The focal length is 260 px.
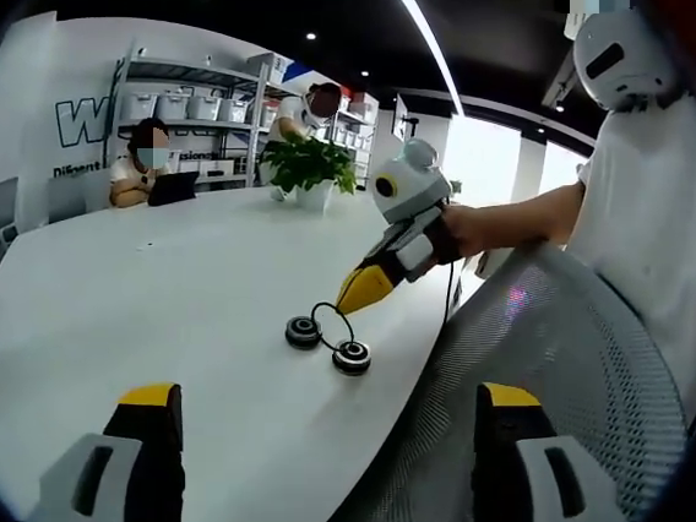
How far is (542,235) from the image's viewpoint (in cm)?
28.8

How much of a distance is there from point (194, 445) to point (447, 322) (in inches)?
15.27

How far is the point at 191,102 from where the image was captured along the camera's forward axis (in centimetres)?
167.6

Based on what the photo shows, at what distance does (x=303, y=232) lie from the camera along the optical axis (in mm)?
707

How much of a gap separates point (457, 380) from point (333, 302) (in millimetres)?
216

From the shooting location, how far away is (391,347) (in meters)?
0.313

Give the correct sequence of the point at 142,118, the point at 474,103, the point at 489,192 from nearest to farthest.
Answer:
the point at 142,118
the point at 474,103
the point at 489,192

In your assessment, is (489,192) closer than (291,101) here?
No

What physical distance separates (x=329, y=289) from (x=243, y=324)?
165mm

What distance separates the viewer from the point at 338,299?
22.7 centimetres

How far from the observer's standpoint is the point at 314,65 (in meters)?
3.401

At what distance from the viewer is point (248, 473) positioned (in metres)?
0.135

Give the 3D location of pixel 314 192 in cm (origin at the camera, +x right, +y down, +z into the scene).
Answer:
(-12.7, -26.0, 96.1)

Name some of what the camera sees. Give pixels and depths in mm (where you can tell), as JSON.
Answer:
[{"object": "potted plant", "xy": [309, 163], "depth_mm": 896}, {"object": "mesh chair", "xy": [539, 364]}]

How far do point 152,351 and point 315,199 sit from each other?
83.4 centimetres

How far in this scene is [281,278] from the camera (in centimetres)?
43.5

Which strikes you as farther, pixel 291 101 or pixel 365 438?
pixel 291 101

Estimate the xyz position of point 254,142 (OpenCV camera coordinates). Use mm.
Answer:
(-977, -1260, 2415)
